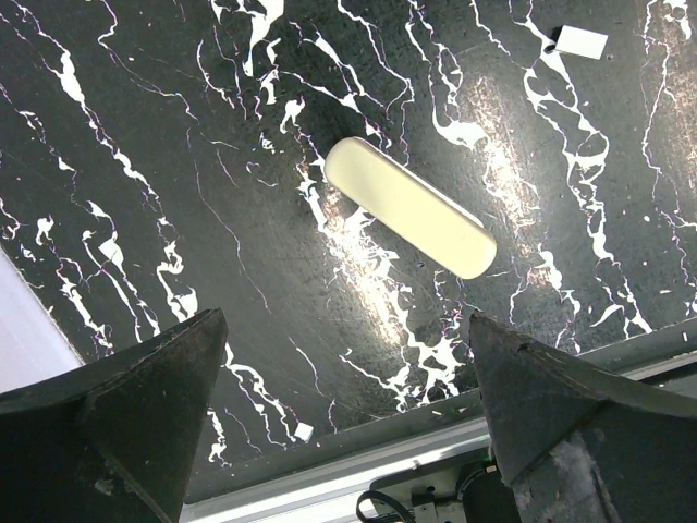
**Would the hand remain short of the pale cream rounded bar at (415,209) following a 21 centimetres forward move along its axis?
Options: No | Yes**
No

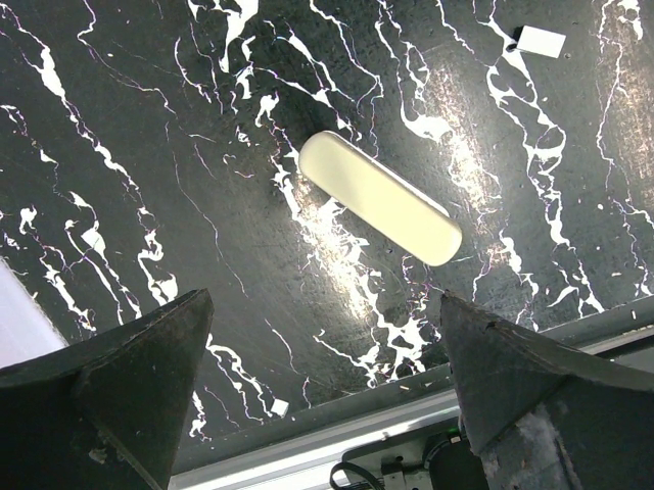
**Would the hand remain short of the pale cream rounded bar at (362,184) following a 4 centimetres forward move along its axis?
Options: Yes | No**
Yes

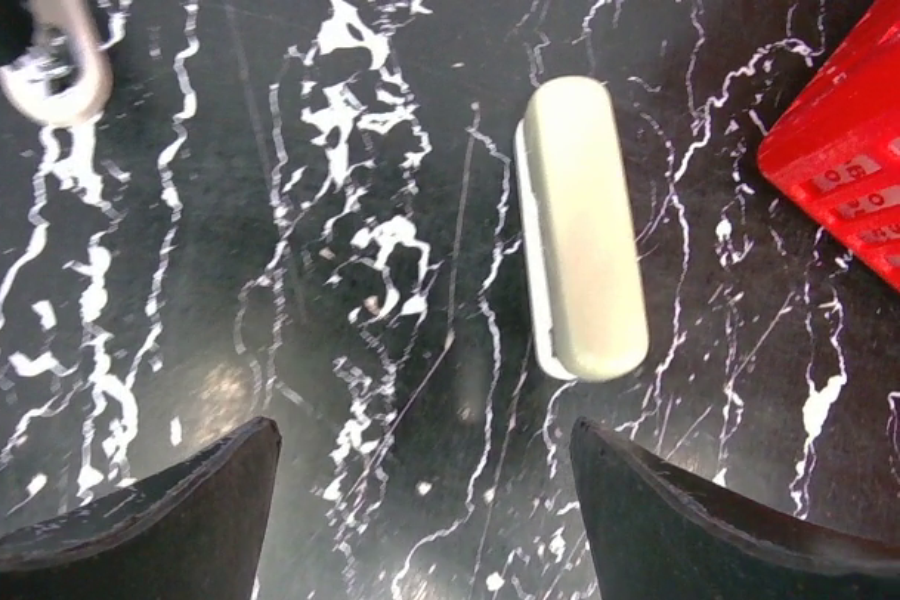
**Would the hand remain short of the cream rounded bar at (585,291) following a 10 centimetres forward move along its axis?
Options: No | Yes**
No

